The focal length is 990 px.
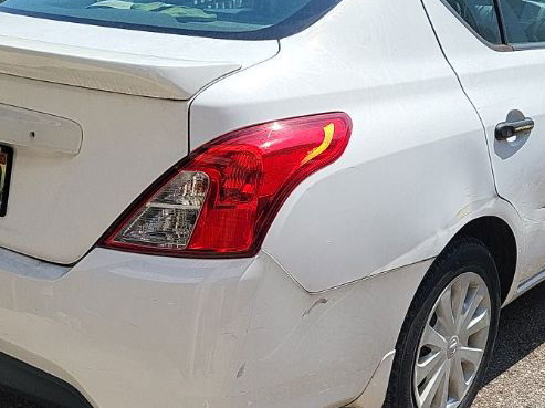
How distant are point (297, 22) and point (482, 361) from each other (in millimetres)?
1417

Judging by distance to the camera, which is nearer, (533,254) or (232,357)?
(232,357)

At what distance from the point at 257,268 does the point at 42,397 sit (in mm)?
742

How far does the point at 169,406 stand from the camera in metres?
2.49

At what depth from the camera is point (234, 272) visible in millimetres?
2413

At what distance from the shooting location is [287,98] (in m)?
2.57

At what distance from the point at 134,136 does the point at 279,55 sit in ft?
1.54

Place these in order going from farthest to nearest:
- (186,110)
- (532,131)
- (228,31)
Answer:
(532,131) > (228,31) > (186,110)

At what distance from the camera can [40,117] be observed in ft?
8.59

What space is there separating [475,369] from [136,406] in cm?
142

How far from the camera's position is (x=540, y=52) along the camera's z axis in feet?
11.8

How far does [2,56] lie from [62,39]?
0.80ft

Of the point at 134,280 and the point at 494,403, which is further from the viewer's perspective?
the point at 494,403

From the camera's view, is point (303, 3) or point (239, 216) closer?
point (239, 216)

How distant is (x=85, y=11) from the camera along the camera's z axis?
3.20 m

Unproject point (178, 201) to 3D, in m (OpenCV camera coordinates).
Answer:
(-0.23, -0.01, 2.43)

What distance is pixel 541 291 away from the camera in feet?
16.2

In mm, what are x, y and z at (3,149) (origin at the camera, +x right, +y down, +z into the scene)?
(-739, -149, 2721)

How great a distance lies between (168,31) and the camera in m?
2.90

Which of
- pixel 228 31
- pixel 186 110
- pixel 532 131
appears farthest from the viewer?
pixel 532 131

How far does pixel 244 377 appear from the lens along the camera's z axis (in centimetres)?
250

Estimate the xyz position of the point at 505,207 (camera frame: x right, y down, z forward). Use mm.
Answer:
(776, 12, 3310)

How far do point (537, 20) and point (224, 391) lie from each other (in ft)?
6.60
